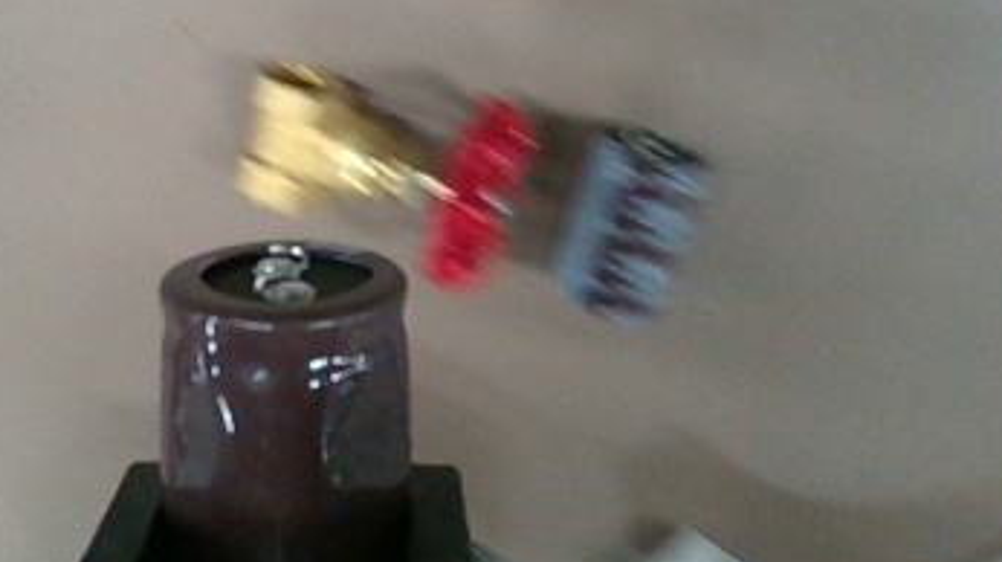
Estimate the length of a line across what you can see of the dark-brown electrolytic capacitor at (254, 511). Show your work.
Physical size ≈ 3.0 cm
Edges: (163, 511), (409, 511)
Apparent size = 409 − 163 = 246 px
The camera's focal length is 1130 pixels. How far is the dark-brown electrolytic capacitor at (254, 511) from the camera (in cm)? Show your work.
Depth = focal length × physical size ÷ apparent size = 1130 × 3.0 ÷ 246 = 13.8 cm
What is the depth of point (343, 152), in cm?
29.5
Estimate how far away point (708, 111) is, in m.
0.313
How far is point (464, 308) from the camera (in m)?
0.338
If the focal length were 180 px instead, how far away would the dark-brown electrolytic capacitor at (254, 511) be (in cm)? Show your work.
Depth = focal length × physical size ÷ apparent size = 180 × 3.0 ÷ 246 = 2.2 cm
